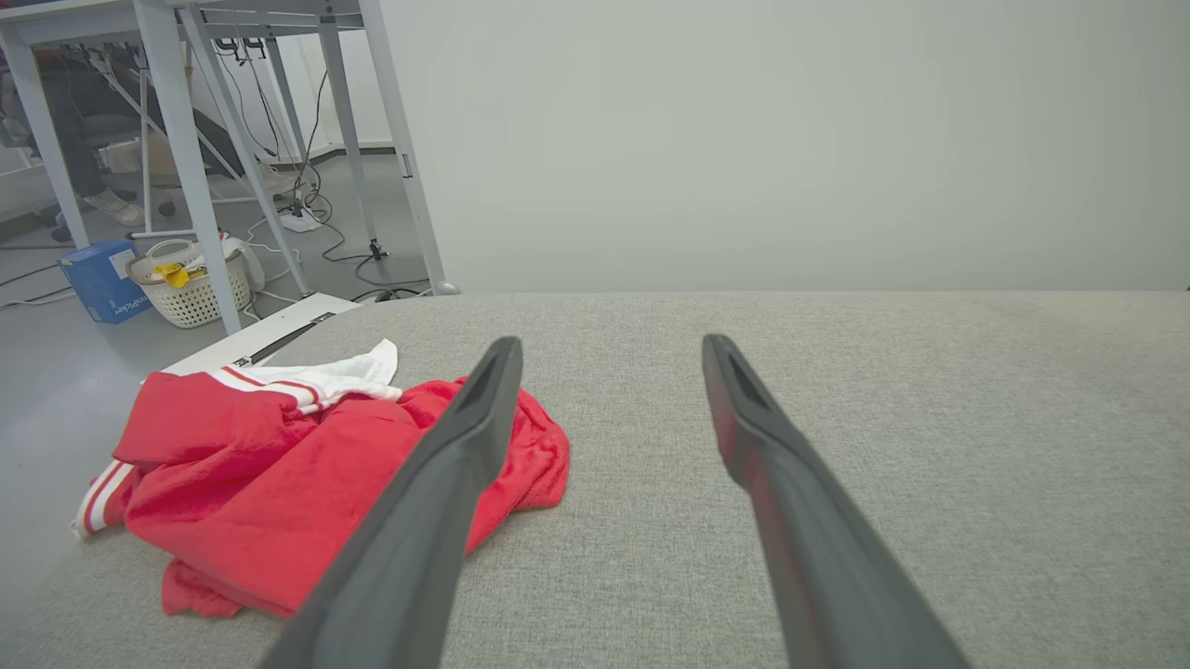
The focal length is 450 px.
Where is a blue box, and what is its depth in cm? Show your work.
Pixel: (113, 298)
Endpoints: (92, 245), (124, 320)
Apparent size = sqrt((124 - 92)^2 + (320 - 245)^2) = 82 px
Actual size ≈ 19.7 cm
Distance = focal length * actual size / apparent size = 450 * 19.7 / 82 = 108.1 cm
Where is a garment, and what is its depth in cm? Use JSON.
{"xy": [249, 472], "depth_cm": 20.4}
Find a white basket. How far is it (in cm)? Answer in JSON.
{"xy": [188, 308], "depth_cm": 102.8}
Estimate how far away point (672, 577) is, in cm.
20.3
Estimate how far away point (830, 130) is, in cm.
53.7
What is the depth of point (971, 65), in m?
0.48
